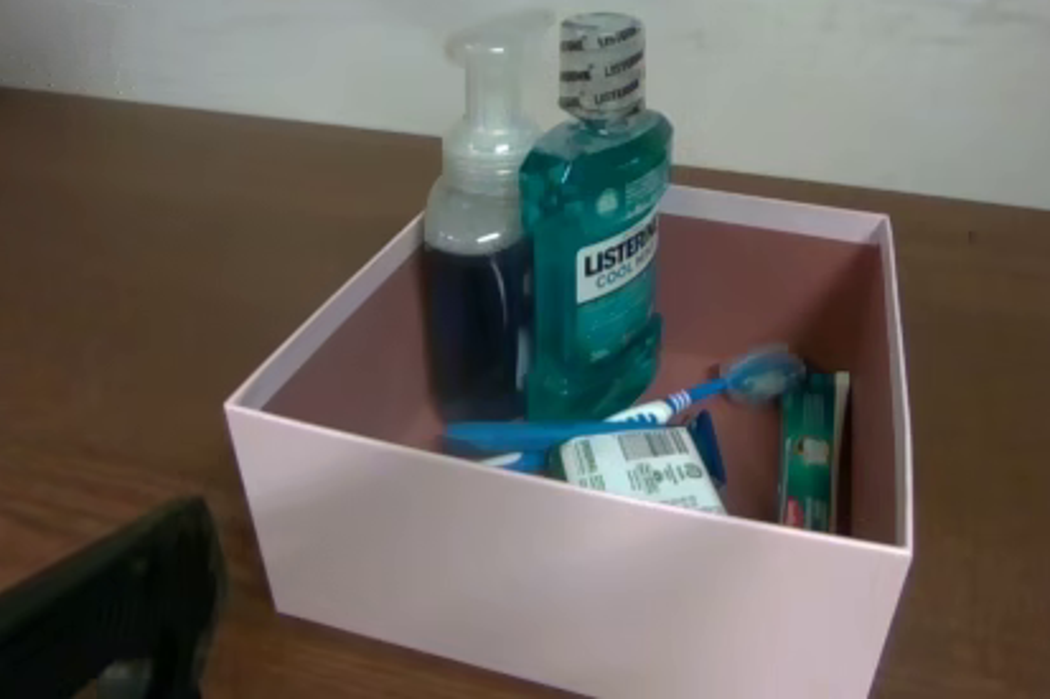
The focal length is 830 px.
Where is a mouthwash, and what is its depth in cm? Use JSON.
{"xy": [593, 176], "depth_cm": 30.4}
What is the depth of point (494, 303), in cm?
33.0
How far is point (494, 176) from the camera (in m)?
0.319
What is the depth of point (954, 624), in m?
0.289
